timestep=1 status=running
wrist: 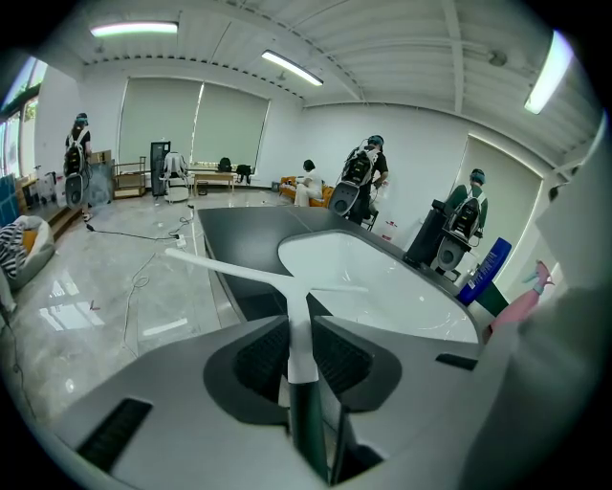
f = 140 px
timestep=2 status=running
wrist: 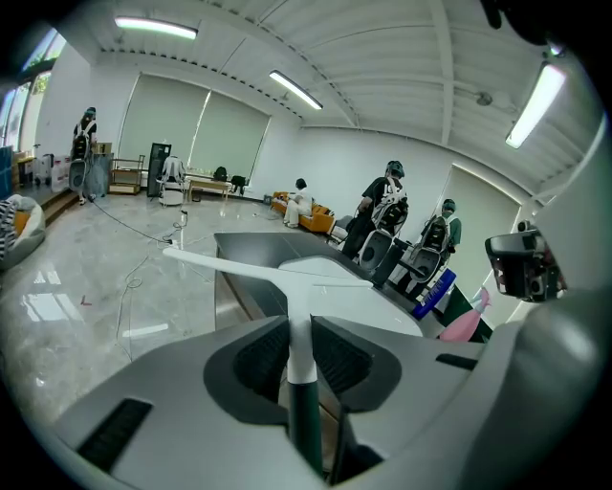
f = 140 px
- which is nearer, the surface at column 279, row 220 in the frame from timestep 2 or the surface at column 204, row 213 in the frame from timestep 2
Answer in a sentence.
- That would be the surface at column 204, row 213 in the frame from timestep 2.
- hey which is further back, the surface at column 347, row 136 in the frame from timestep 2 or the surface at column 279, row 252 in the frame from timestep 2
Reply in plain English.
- Farther: the surface at column 347, row 136 in the frame from timestep 2
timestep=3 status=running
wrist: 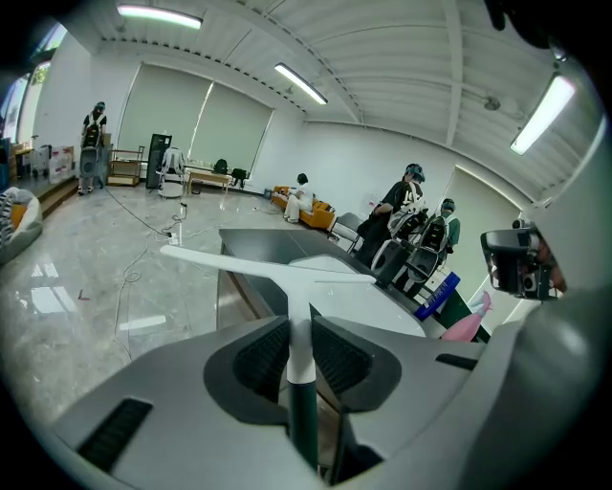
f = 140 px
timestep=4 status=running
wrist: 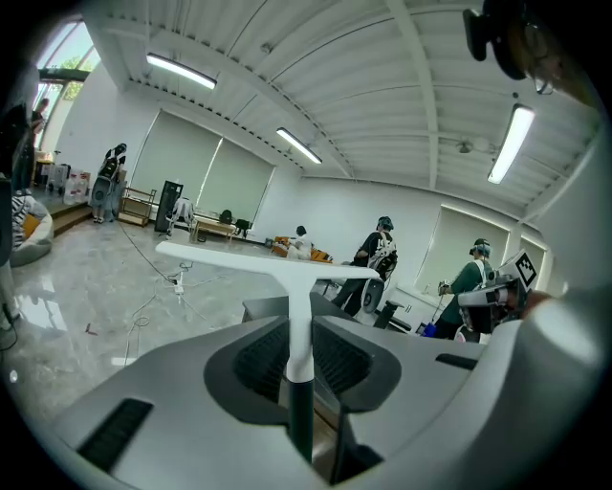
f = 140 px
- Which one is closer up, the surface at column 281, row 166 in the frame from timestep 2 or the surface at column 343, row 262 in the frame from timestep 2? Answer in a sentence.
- That's the surface at column 343, row 262 in the frame from timestep 2.
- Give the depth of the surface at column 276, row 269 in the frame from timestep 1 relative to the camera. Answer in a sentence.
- The camera is 21.3 cm from the surface at column 276, row 269 in the frame from timestep 1.
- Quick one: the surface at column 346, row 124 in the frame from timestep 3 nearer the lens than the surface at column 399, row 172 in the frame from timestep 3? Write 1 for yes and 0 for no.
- 0
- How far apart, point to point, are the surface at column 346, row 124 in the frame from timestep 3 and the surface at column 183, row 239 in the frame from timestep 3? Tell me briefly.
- Around 432.8 cm.
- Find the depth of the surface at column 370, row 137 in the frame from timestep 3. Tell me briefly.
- Its depth is about 274.5 cm.
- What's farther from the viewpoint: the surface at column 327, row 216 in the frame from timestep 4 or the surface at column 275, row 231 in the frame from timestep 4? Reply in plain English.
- Probably the surface at column 275, row 231 in the frame from timestep 4.
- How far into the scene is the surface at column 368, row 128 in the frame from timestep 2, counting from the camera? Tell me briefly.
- It's 260.7 cm away.
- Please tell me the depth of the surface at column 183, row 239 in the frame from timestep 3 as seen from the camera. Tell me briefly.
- Roughly 138.0 cm.
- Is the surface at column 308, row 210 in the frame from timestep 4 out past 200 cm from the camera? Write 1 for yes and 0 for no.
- 1
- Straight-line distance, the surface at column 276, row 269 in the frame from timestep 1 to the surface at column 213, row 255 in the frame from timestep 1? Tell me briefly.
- ~9.9 cm
